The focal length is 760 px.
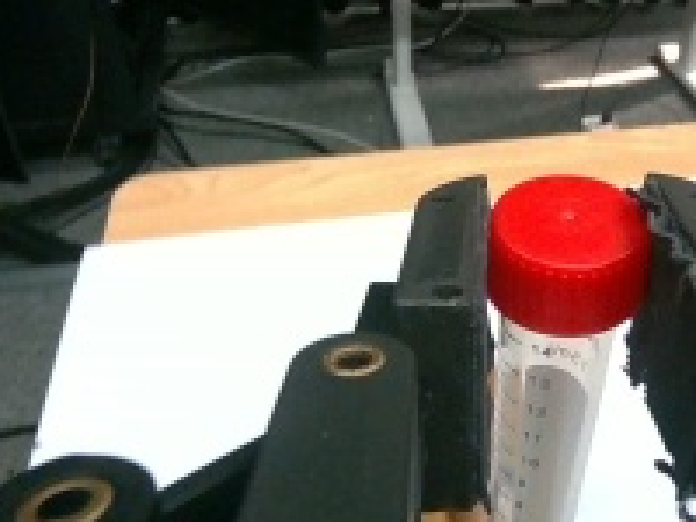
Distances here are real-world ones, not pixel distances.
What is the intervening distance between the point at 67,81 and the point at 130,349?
3.855ft

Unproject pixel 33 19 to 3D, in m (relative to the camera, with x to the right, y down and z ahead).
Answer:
(-0.505, -0.399, 1.333)

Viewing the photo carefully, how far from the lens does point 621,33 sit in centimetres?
204.3

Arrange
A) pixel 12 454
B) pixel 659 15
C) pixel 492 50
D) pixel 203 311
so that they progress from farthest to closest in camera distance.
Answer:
pixel 659 15
pixel 492 50
pixel 12 454
pixel 203 311

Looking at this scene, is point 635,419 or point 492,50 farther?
point 492,50

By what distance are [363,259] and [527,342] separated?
0.304 m

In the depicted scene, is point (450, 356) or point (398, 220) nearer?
point (450, 356)

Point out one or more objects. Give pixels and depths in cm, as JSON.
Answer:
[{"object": "red-capped tube", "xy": [548, 388], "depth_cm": 10.3}]

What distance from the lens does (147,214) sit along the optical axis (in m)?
0.477

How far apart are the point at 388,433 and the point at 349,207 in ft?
1.346

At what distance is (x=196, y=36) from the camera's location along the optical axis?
213.7cm

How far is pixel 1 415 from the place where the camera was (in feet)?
3.845

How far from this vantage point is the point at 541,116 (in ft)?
5.618

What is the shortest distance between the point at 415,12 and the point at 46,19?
1.124 m

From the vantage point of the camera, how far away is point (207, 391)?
1.120ft

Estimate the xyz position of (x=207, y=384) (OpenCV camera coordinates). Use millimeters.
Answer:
(-57, 52, 344)

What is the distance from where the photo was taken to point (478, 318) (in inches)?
2.99

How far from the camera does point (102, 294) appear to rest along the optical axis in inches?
15.53
